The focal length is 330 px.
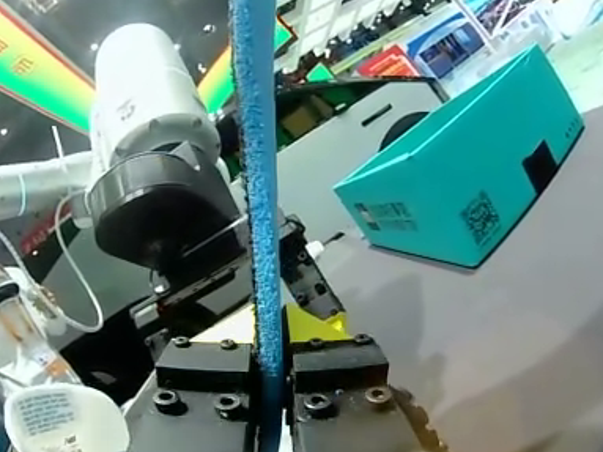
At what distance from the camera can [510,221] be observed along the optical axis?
0.320 m

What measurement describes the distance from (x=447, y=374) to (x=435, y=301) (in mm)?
115

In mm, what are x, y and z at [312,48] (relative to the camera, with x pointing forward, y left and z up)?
(7049, -322, 4142)

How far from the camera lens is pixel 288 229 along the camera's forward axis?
0.194m

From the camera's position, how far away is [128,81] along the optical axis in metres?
0.235

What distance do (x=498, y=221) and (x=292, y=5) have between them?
8.183 m

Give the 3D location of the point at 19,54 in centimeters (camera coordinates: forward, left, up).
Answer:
(348.6, 464.7, 271.2)

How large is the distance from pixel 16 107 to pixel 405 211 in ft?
21.959

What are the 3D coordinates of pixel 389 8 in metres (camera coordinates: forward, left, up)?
(6.917, -2.362, 5.355)

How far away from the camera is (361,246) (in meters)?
0.714

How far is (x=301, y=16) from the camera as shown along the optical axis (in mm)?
6821

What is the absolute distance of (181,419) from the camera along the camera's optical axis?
6.4 centimetres

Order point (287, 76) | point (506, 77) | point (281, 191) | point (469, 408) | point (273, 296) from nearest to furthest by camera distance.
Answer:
point (273, 296)
point (469, 408)
point (506, 77)
point (281, 191)
point (287, 76)

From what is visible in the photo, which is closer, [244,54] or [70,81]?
[244,54]

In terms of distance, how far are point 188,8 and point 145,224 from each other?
7168 millimetres

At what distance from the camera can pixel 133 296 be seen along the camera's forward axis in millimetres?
2428

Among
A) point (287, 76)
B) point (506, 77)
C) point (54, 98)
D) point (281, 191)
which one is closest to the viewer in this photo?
point (506, 77)

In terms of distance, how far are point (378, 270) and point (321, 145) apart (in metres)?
2.219

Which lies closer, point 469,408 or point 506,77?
point 469,408

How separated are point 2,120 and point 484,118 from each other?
6933 mm

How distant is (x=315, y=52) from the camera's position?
709.7cm

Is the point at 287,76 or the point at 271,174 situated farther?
the point at 287,76

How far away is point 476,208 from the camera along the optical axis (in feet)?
1.029
